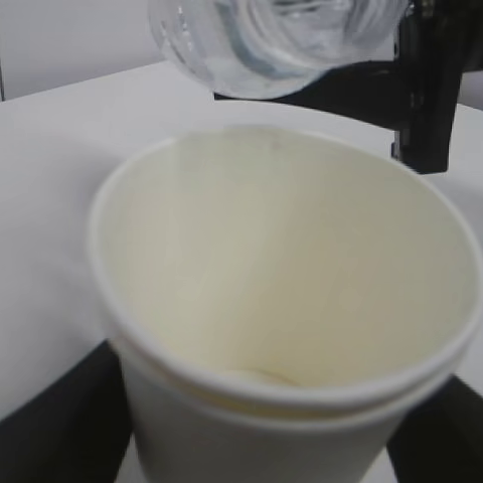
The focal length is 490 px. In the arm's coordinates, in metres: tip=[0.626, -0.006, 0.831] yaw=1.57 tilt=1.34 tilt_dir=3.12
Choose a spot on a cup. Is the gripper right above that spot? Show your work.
Cup: at (286, 302)
Going straight down, the gripper lands: below the image
Error right in the image ≈ 0.006 m
Error up in the image ≈ 0.021 m
Image right, in the arm's axes = (cos(yaw), sin(yaw)) = (cos(1.57), sin(1.57)) = (0.001, 1.000)
Image up, in the arm's axes = (-sin(yaw), cos(yaw)) = (-1.000, 0.001)
Move = error right × image right + error up × image up = 0.006 × (0.001, 1.000) + 0.021 × (-1.000, 0.001) = (-0.021, 0.006) m
Target = tip + move = (0.626, -0.006) + (-0.021, 0.006) = (0.605, 0.000) m
Distance to move = √((-0.021)² + 0.006²) = 0.022 m
Lined up (within 0.02 m)? 0.022 ≥ 0.02, so no
